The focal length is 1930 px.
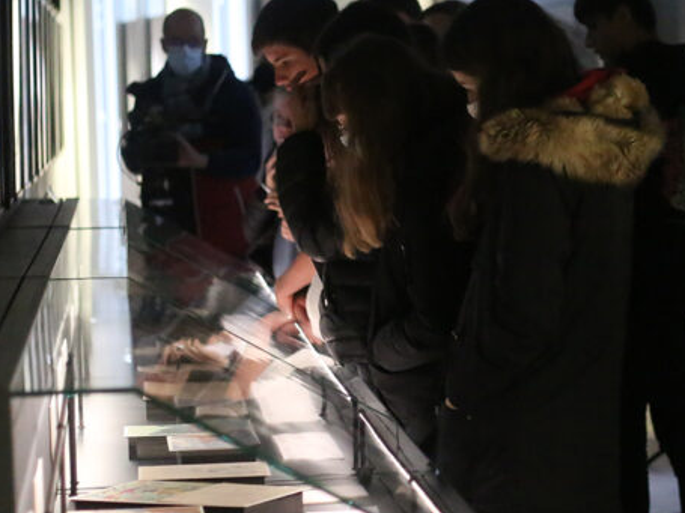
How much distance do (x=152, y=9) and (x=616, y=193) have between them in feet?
72.2

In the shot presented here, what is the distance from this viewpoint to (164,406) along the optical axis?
1.68 metres

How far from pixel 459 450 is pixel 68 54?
34.4 ft

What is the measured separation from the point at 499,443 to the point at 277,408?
1.19m

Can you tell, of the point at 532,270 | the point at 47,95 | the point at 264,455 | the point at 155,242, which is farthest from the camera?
the point at 47,95

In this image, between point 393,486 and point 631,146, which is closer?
point 393,486

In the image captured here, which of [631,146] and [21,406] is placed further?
[631,146]

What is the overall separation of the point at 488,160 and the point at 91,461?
93 cm

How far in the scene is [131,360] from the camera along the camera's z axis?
6.07 ft

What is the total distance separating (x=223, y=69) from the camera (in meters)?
8.55

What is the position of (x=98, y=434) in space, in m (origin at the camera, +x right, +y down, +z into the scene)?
(-0.28, 0.21, 2.31)

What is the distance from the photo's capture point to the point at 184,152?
8441mm

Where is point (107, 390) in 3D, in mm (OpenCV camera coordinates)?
(-196, 113, 1656)

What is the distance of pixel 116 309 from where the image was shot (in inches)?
90.5

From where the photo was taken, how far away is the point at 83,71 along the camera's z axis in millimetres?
14317

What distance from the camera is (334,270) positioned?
3.71 m

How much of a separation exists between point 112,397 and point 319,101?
72.8 inches

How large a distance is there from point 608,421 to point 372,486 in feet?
4.36

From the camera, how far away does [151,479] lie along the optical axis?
2.43 m

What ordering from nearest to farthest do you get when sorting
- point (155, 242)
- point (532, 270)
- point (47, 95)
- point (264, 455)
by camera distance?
point (264, 455) < point (532, 270) < point (155, 242) < point (47, 95)

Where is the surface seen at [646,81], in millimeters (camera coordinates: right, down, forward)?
(716, -414, 4509)

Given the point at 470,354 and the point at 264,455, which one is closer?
the point at 264,455

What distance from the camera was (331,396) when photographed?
211 cm
